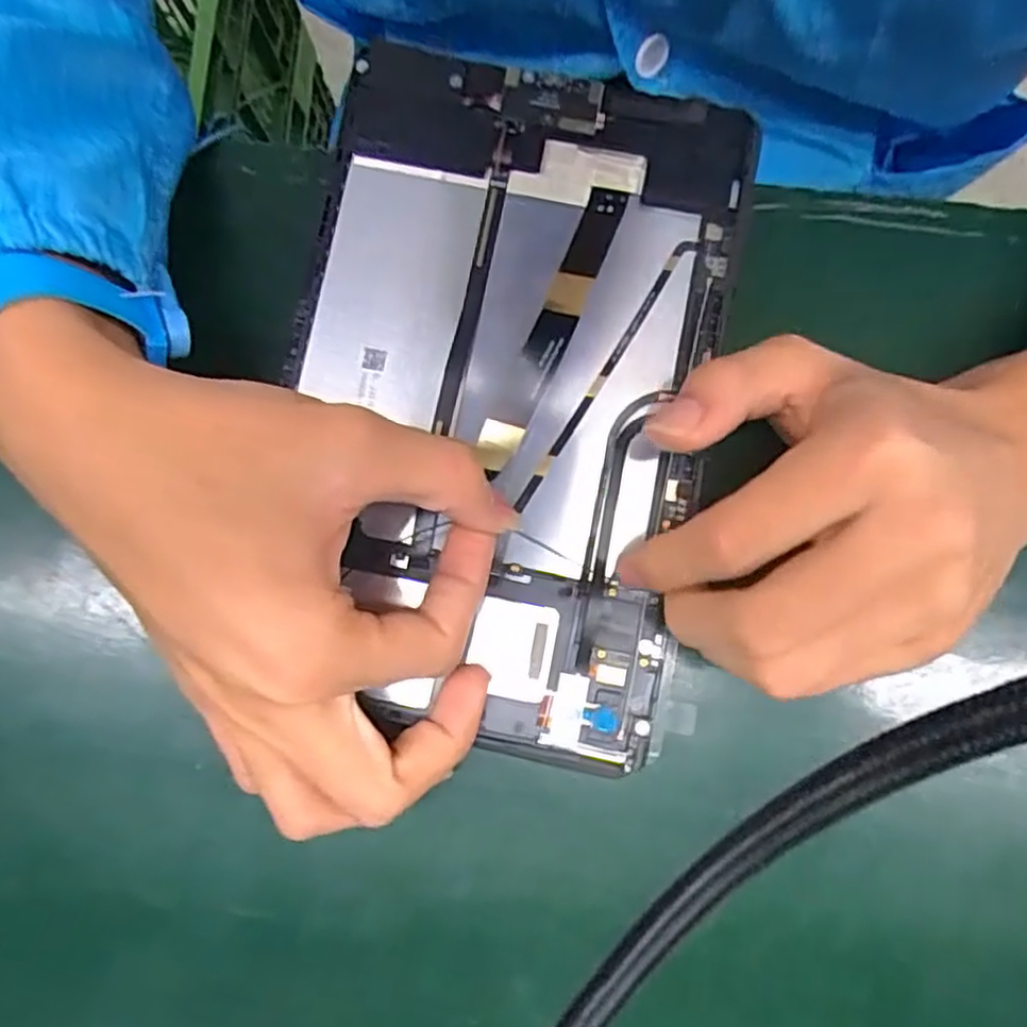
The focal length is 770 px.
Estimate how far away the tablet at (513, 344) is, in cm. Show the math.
Edges: (592, 83), (485, 749)
True span ≈ 24.1 cm
Span in pixels = sqrt((592 - 485)^2 + (749 - 83)^2) = 675 px
Depth = focal length * true span / span in pixels = 770 * 24.1 / 675 = 27.5 cm
